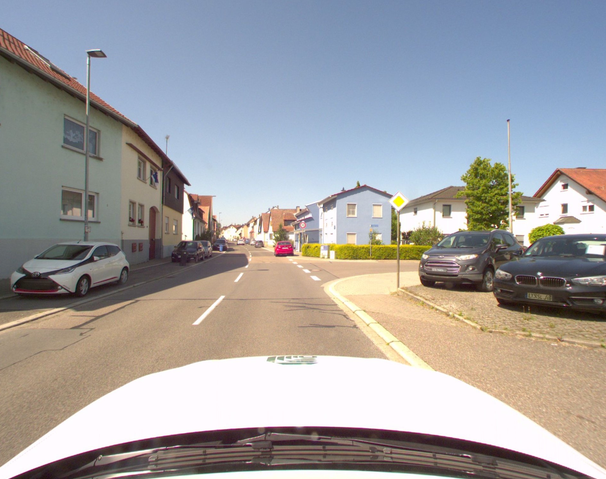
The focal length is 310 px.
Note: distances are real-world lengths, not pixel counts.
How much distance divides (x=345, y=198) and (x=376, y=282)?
19.0 metres

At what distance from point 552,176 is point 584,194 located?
4.06 metres

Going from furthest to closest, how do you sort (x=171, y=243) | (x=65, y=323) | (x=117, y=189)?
(x=171, y=243), (x=117, y=189), (x=65, y=323)

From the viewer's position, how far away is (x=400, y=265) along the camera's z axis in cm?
1965

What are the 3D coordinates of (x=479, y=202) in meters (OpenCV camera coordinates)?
(8.63, -1.82, 15.76)

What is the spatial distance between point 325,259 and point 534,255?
18378 mm

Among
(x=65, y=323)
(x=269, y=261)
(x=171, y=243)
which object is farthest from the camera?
(x=171, y=243)

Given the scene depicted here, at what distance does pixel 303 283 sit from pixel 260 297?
2.79 metres

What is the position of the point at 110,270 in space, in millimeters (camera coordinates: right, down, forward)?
(-6100, 966, 9457)

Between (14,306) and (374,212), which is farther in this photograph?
(374,212)

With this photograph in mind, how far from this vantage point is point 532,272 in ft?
18.8

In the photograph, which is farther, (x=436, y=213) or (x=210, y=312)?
(x=436, y=213)

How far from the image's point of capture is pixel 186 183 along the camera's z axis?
1194 inches

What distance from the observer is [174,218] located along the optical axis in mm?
27943

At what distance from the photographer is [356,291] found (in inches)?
357

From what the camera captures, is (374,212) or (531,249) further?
(374,212)

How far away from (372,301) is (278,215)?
56.2 meters

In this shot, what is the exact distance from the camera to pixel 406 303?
7.36 meters

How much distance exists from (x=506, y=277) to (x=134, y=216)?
17675 millimetres

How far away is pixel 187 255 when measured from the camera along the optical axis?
1816 cm

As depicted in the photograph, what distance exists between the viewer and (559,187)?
3880 centimetres

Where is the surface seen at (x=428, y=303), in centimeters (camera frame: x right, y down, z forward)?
(273, 140, 699)

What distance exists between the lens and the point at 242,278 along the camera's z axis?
41.7ft
